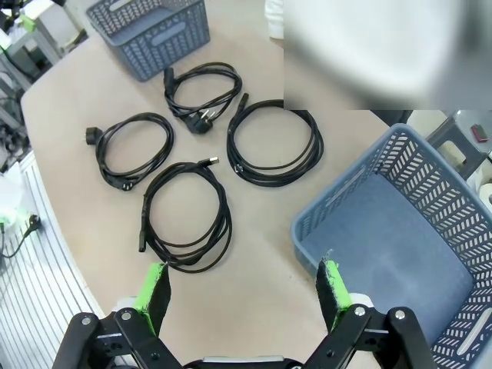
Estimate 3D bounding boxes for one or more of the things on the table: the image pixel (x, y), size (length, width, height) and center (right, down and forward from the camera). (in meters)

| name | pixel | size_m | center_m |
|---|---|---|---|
| coiled black cable | [222, 224] | [0.183, 0.149, 0.023] | [-0.097, 0.046, 0.433] |
| coiled black cable | [314, 151] | [0.168, 0.161, 0.017] | [0.049, -0.077, 0.472] |
| coiled black cable | [124, 181] | [0.176, 0.154, 0.033] | [-0.225, -0.080, 0.493] |
| coiled black cable | [199, 120] | [0.173, 0.161, 0.038] | [-0.076, -0.186, 0.519] |

